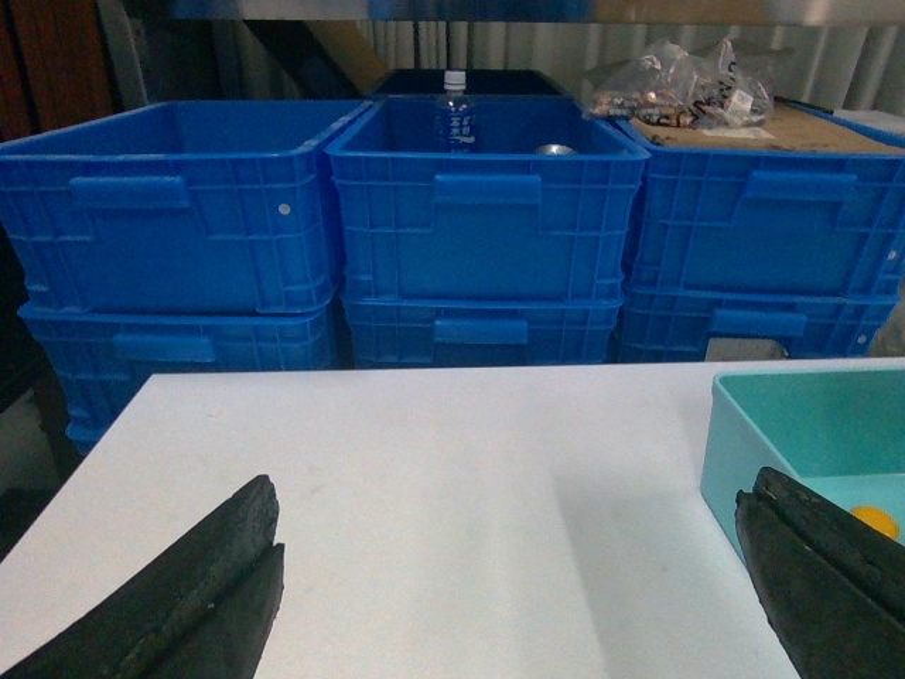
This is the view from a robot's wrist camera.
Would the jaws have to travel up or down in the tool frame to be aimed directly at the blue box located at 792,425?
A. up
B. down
B

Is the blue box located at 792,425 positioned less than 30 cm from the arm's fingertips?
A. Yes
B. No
B

